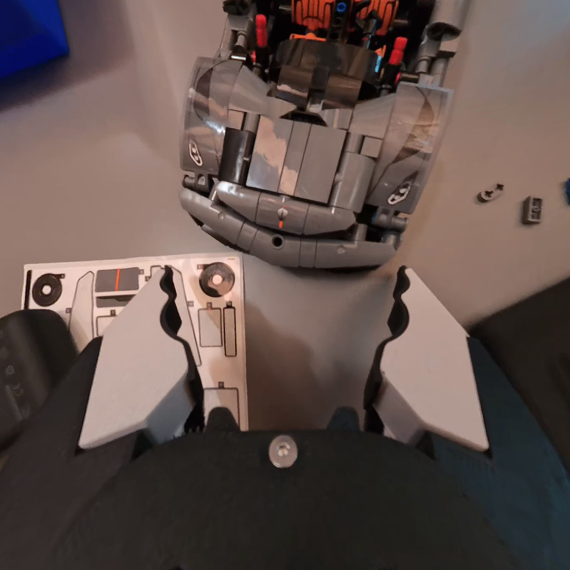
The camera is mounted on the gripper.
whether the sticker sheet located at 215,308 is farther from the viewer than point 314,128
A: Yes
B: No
A
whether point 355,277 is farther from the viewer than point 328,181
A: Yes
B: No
A
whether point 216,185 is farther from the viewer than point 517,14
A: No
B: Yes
A
